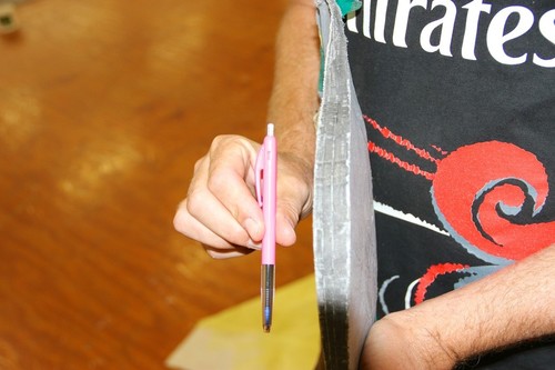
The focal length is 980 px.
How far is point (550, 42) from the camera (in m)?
0.633
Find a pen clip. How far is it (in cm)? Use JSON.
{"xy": [260, 175], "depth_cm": 69.0}
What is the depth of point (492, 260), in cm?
69.6
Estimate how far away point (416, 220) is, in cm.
72.8
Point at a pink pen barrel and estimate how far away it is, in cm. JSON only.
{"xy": [269, 196], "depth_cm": 66.5}
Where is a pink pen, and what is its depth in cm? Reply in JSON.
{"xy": [268, 210], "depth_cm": 66.4}
